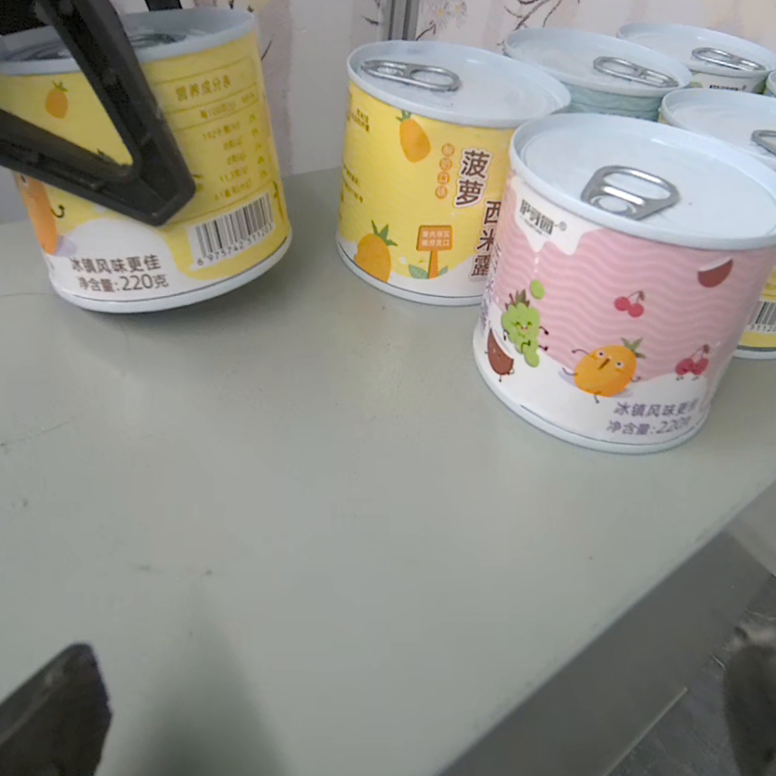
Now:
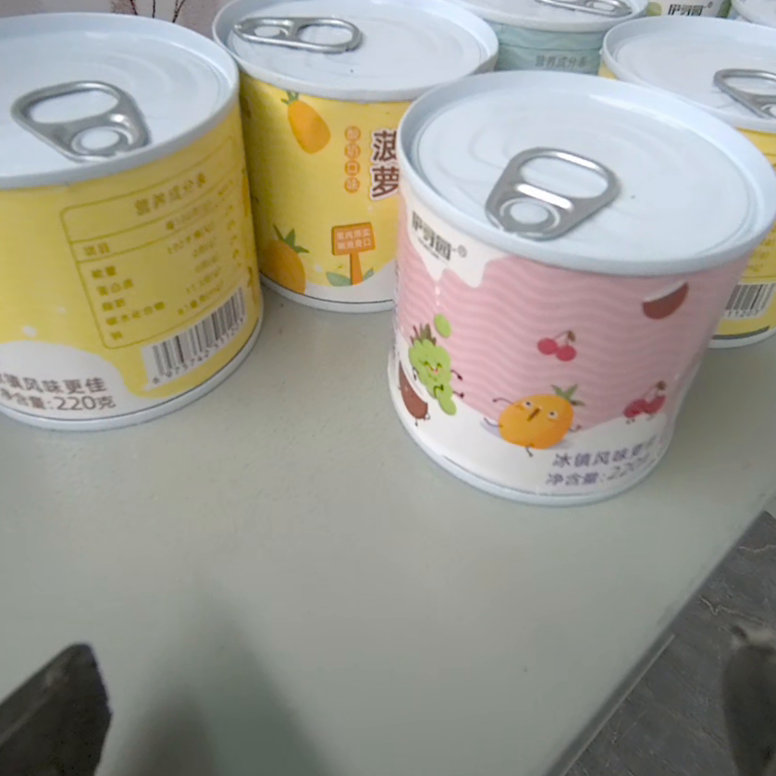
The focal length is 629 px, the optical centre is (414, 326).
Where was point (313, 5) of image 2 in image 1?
[421, 56]
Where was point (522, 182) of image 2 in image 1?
[605, 185]
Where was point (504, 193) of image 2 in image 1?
[592, 191]
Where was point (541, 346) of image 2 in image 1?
[617, 303]
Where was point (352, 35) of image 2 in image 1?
[453, 80]
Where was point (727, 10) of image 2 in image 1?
[762, 90]
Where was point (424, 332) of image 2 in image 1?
[520, 297]
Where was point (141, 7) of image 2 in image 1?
hidden
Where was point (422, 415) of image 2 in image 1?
[506, 371]
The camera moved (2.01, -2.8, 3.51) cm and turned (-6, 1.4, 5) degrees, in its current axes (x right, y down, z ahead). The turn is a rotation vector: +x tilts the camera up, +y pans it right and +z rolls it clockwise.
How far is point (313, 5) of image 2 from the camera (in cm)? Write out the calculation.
In image 1: (421, 56)
Lens distortion: small, but non-square pixels can throw off triangulation
Estimated depth ≈ 18.9 cm
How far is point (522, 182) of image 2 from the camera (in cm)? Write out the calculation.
In image 1: (605, 185)
Lens distortion: small, but non-square pixels can throw off triangulation
Estimated depth ≈ 12.1 cm
